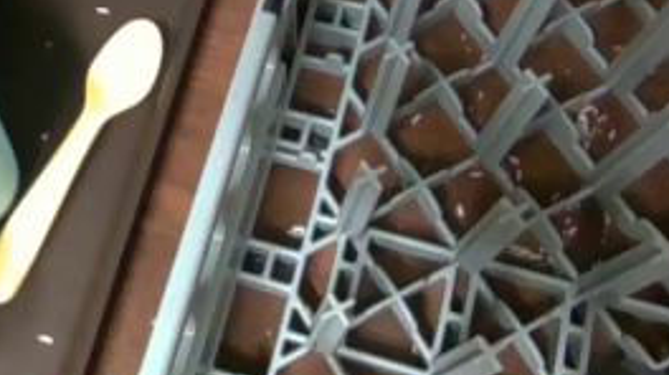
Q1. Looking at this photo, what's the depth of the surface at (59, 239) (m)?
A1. 0.383 metres from the camera.

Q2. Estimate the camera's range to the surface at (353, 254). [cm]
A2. Roughly 38.7 centimetres.

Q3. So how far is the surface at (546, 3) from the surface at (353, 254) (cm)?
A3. Just about 13.6 centimetres.

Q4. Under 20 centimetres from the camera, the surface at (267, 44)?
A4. no

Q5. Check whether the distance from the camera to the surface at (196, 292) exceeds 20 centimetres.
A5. yes

